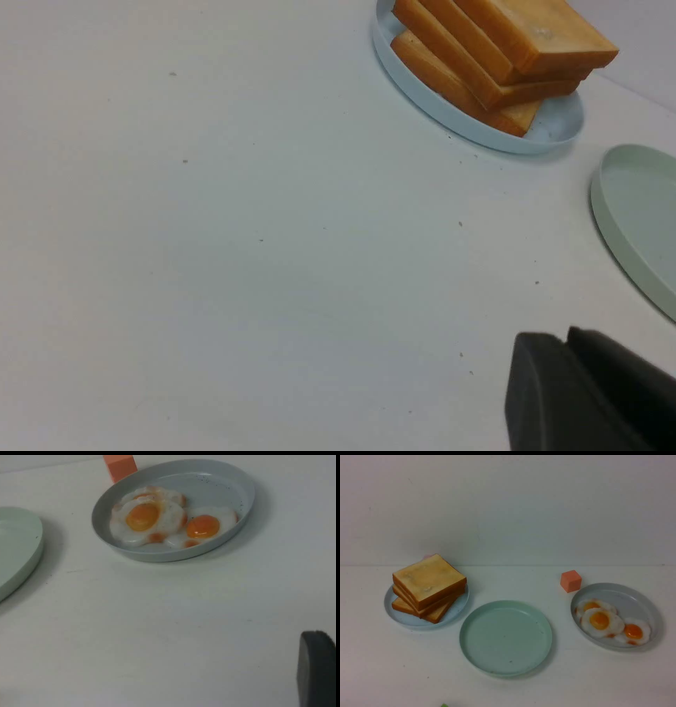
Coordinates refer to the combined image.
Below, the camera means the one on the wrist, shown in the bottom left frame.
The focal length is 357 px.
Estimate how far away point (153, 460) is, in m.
0.537
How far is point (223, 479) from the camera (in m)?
0.452
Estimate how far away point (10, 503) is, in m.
0.502
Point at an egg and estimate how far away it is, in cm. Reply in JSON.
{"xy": [143, 519], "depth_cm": 39.1}
